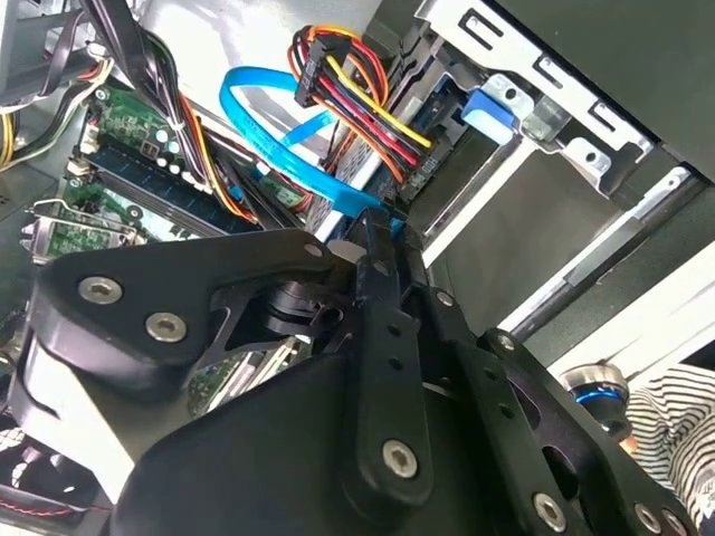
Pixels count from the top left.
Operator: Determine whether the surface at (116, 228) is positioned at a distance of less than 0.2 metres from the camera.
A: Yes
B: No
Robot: B: No
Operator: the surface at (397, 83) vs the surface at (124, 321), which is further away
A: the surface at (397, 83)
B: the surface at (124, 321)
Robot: A: the surface at (397, 83)
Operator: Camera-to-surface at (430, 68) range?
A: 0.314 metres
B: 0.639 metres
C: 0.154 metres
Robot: C: 0.154 metres
